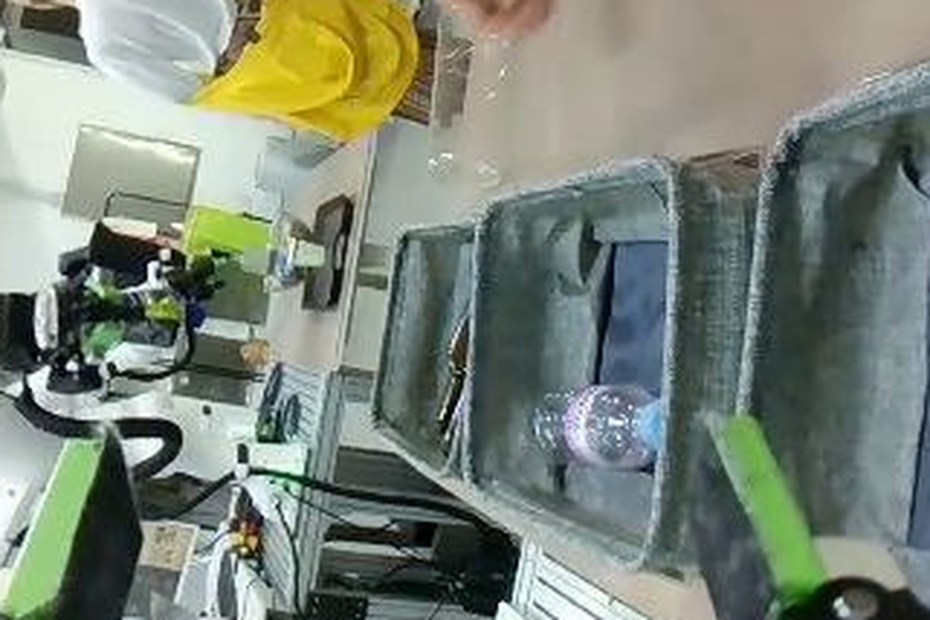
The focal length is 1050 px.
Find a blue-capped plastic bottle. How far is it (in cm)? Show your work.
Location: (604, 427)
Edge pixels: (596, 386), (596, 465)
Size in the image = 465 - 386 = 79 px
Physical size ~ 5.1 cm
Depth = focal length * physical size / size in the image = 1050 * 5.1 / 79 = 67.8 cm
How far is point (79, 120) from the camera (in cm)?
549.0
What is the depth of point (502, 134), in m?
1.114
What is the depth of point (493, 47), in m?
1.206
